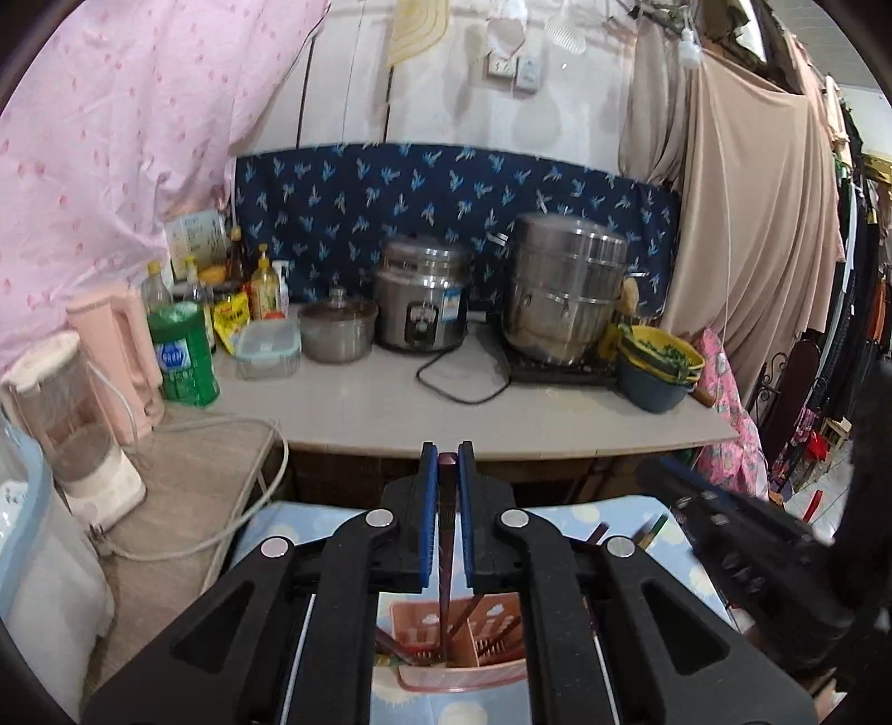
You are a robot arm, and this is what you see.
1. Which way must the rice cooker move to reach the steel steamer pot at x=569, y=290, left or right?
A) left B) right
B
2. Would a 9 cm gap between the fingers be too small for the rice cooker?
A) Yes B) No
A
